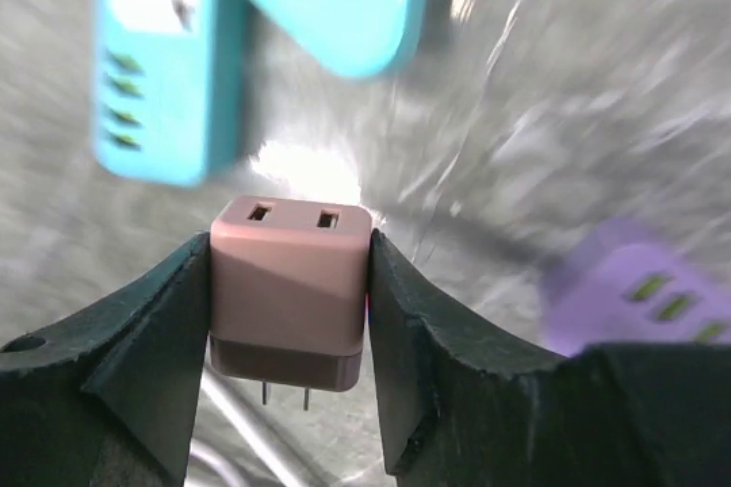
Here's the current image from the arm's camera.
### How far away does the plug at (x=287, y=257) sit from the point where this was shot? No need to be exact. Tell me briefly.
About 128 mm from the camera.

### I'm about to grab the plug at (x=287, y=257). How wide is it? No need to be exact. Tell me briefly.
Maybe 38 mm.

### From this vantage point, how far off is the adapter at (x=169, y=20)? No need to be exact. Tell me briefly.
Estimated at 203 mm.

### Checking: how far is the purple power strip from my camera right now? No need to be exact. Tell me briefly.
Close to 170 mm.

